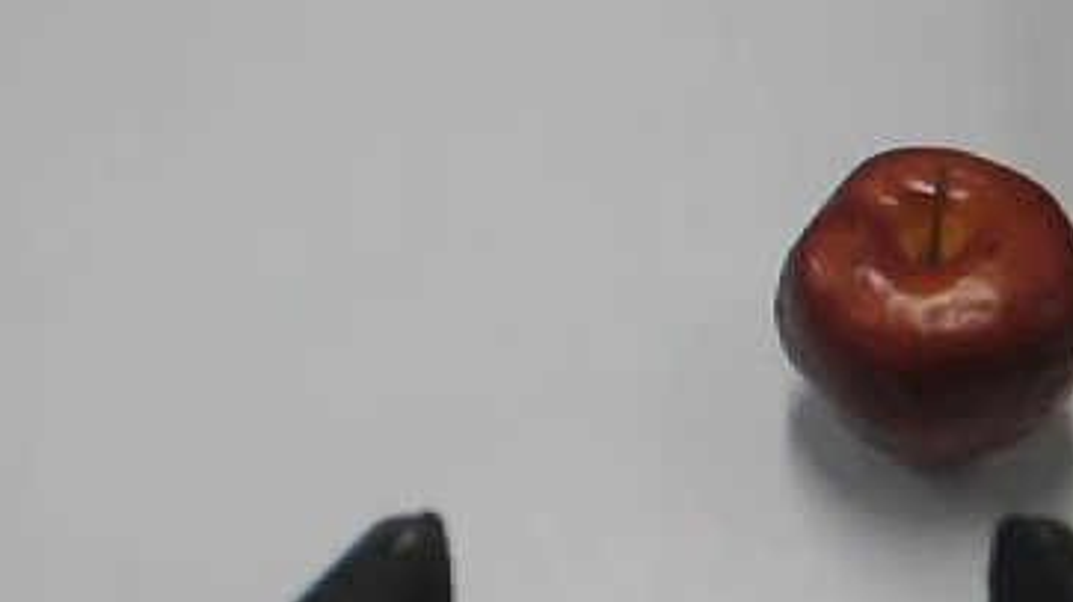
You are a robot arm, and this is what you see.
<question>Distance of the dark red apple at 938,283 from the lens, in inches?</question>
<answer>Around 13.2 inches.</answer>
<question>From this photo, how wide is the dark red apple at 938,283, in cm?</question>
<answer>Around 7.3 centimetres.</answer>
